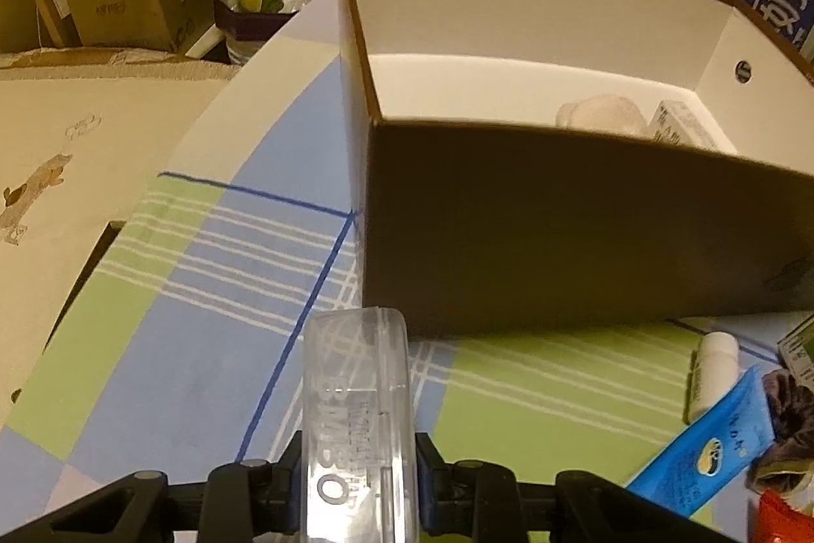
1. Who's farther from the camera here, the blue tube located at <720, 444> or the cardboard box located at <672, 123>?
the cardboard box
